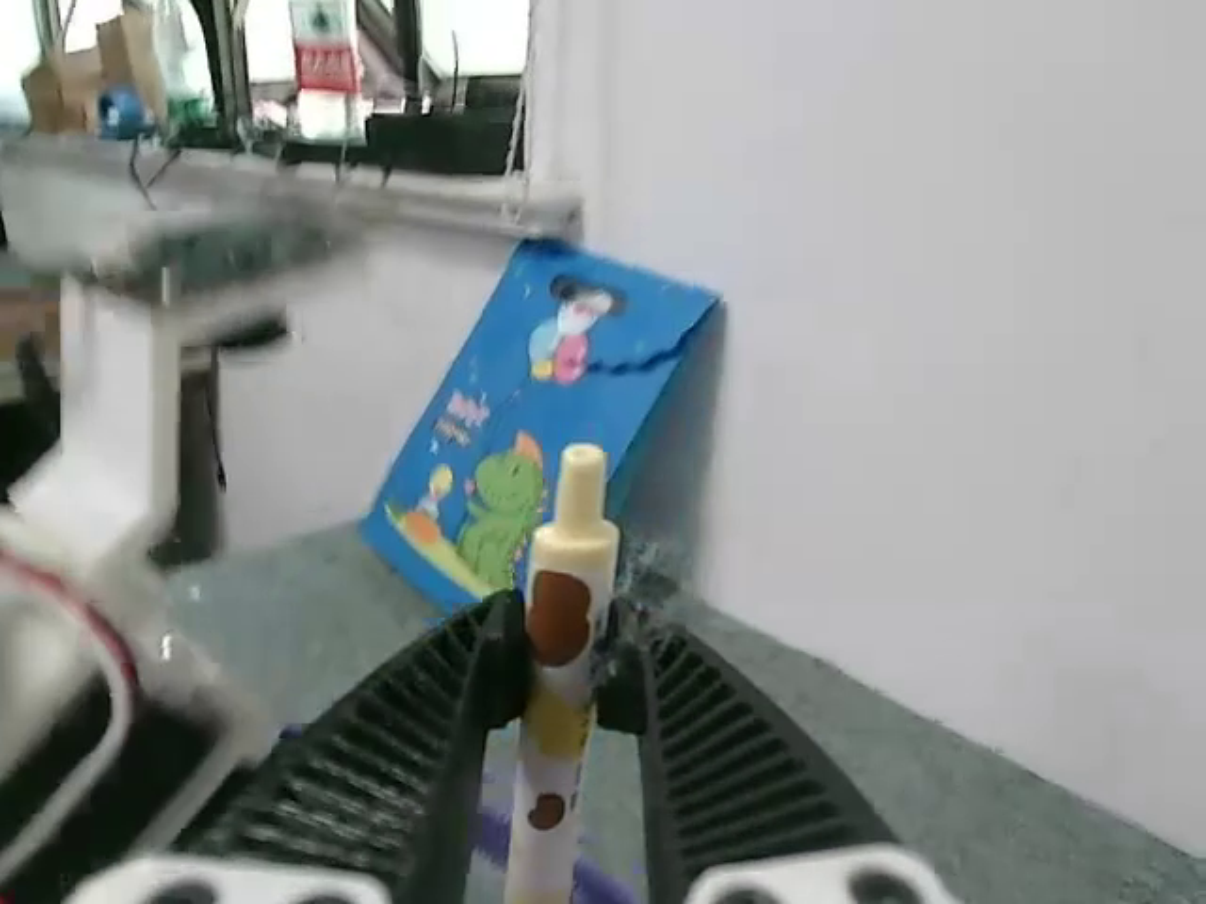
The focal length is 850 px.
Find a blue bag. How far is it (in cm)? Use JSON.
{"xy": [547, 434], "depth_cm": 53.7}
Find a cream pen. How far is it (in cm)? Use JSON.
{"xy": [571, 518], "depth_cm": 11.7}
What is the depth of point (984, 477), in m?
0.439
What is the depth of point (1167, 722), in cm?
39.9
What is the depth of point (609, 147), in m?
0.592
